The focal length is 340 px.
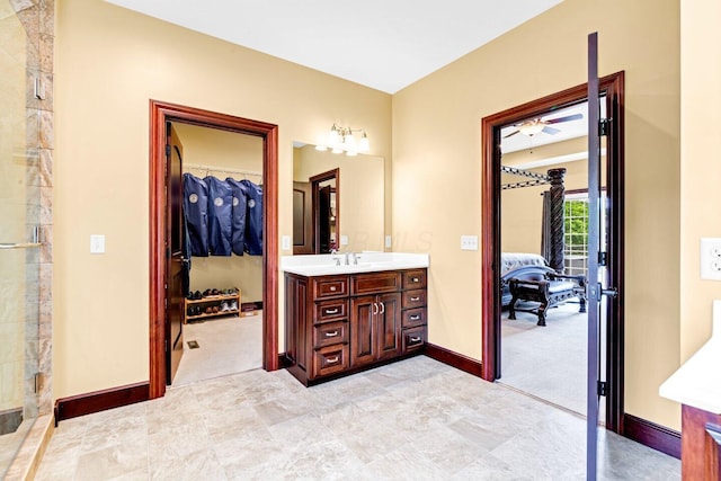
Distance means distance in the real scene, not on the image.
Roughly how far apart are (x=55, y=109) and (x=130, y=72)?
0.53m

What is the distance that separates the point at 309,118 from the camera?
3.22 meters

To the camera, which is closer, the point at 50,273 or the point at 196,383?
the point at 50,273

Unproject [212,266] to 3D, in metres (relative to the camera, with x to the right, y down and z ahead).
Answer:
(-2.20, 0.39, 5.09)

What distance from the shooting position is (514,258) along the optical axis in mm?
5207

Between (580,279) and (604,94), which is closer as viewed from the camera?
(604,94)

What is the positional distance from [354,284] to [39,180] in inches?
85.2

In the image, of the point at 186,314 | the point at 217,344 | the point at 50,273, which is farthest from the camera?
the point at 186,314

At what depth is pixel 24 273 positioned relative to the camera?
1943mm

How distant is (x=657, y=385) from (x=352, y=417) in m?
1.74

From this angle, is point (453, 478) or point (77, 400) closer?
point (453, 478)

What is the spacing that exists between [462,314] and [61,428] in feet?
9.56

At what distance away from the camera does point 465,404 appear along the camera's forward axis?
237 centimetres

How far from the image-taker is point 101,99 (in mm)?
2312

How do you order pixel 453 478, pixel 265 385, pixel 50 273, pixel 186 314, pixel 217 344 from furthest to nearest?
pixel 186 314 → pixel 217 344 → pixel 265 385 → pixel 50 273 → pixel 453 478

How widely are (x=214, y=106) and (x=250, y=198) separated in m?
2.42

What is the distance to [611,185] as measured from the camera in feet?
6.64

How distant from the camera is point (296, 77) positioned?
10.3 feet

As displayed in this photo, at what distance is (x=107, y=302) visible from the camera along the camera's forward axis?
234 centimetres

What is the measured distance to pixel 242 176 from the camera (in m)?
5.16

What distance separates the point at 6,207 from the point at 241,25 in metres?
1.90

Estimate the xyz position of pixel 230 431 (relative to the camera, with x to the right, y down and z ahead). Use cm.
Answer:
(-78, 114, 204)

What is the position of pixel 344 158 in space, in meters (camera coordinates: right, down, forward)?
(-0.17, -0.84, 3.50)
